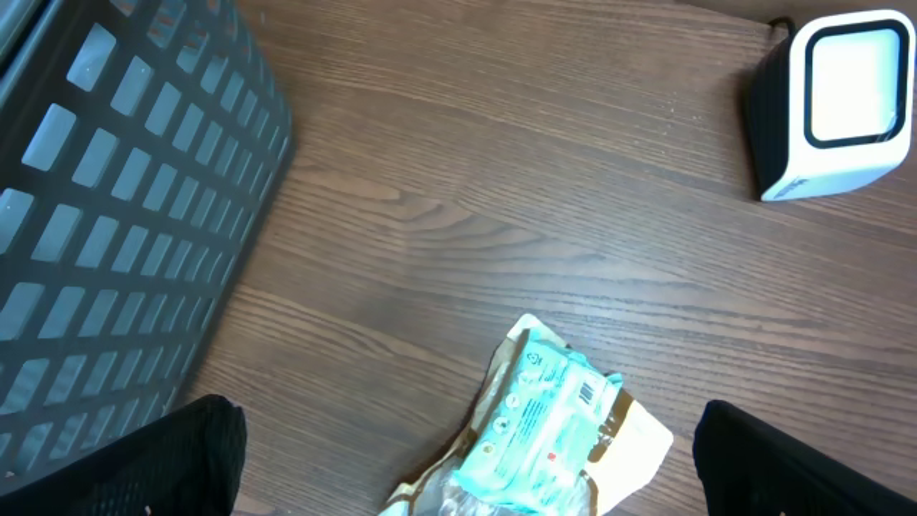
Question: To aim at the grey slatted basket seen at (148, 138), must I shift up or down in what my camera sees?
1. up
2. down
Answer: 1.

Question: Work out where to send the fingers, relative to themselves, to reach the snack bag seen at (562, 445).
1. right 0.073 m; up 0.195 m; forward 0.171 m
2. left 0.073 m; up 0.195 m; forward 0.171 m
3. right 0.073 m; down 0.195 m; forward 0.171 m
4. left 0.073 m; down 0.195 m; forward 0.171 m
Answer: 3.

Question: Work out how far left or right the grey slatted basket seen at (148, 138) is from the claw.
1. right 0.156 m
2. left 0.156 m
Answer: 2.

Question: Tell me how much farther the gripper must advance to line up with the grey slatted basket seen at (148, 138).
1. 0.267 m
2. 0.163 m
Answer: 2.

